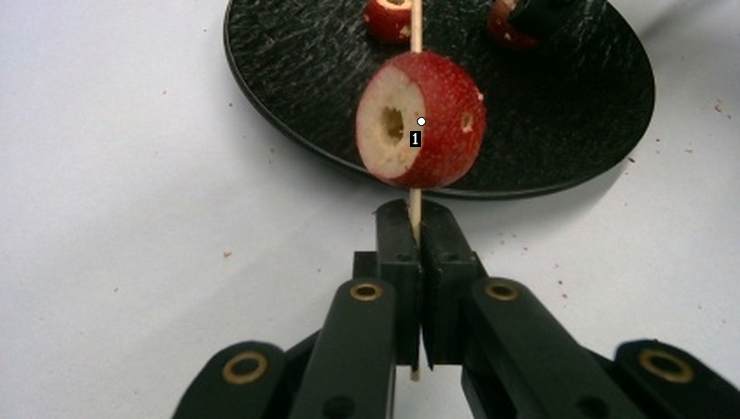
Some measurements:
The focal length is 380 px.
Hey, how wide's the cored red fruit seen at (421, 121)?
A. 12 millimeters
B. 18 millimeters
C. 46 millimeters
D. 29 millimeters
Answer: D.
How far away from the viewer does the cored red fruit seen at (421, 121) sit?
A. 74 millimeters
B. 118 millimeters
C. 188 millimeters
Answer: A.
